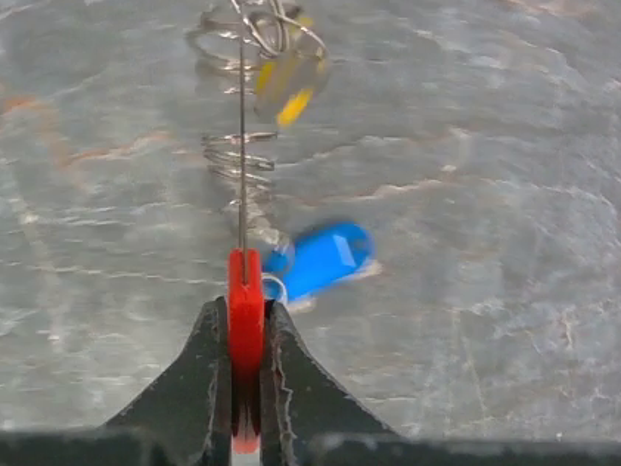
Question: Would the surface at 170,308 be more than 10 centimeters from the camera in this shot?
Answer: Yes.

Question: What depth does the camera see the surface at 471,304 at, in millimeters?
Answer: Roughly 304 millimeters.

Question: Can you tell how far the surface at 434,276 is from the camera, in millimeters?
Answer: Roughly 292 millimeters.

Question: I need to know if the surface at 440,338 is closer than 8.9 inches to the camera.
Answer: No.

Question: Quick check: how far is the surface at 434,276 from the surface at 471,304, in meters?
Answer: Roughly 0.03 meters.

